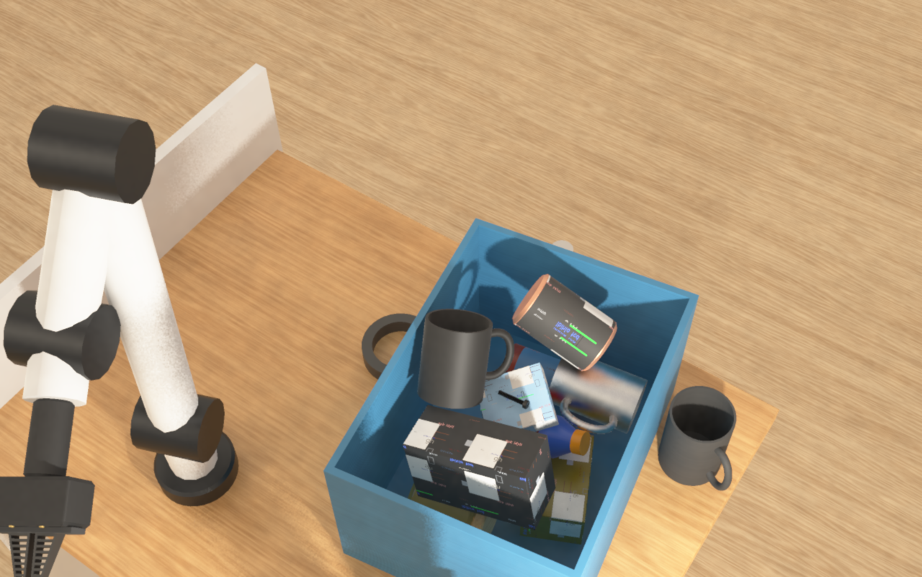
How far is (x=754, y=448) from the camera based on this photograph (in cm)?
145.8

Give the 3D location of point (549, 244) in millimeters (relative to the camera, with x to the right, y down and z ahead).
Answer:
(112, -55, 1389)

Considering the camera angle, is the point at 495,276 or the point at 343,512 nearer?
the point at 343,512

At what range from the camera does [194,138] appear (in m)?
1.605

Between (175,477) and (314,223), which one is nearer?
(175,477)

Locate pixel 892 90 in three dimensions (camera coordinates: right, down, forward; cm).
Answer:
(124.8, -57.1, 317.0)

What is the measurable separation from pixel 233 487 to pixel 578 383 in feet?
1.546

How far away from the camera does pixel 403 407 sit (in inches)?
54.00

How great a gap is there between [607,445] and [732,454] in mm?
166

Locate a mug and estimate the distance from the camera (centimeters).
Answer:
(597, 396), 135.8 centimeters

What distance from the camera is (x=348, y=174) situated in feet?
9.852

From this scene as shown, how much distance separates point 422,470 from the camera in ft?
4.228

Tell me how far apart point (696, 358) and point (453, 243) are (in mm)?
1133

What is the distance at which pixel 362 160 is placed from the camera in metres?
3.033

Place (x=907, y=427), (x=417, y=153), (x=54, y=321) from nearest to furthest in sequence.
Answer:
(x=54, y=321) < (x=907, y=427) < (x=417, y=153)

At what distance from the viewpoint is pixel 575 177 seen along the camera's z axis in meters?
2.983

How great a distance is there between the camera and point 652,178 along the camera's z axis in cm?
297.7

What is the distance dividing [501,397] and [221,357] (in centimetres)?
44.9
